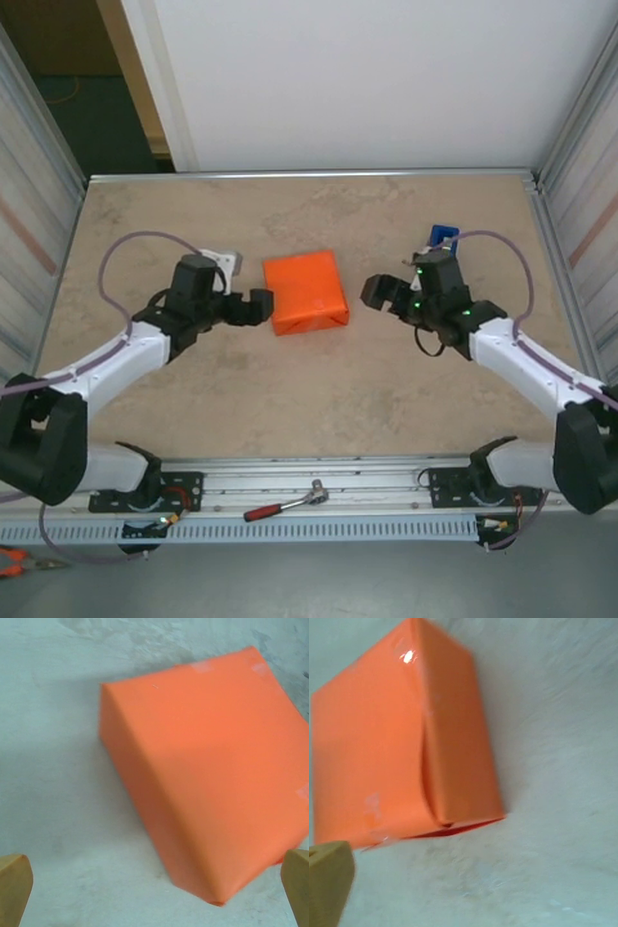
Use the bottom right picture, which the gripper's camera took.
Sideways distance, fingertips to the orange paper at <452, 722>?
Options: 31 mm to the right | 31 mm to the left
31 mm to the left
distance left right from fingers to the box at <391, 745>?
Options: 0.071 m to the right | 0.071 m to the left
0.071 m to the left
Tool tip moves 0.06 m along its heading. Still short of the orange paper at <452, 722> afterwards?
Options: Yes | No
Yes
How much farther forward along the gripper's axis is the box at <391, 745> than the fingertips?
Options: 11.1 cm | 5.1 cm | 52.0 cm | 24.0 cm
11.1 cm
